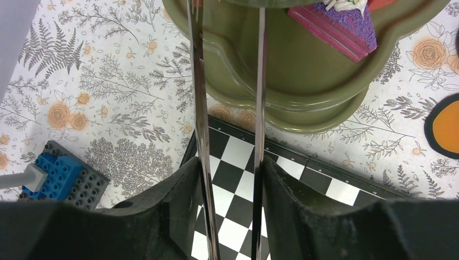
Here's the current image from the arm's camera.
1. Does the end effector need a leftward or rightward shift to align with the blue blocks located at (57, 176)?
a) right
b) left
b) left
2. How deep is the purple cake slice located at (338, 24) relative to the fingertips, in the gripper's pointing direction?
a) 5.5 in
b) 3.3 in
b) 3.3 in
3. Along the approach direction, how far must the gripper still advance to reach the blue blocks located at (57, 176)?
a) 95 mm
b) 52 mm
a) 95 mm
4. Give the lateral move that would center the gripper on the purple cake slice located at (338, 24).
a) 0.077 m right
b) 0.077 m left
a) 0.077 m right
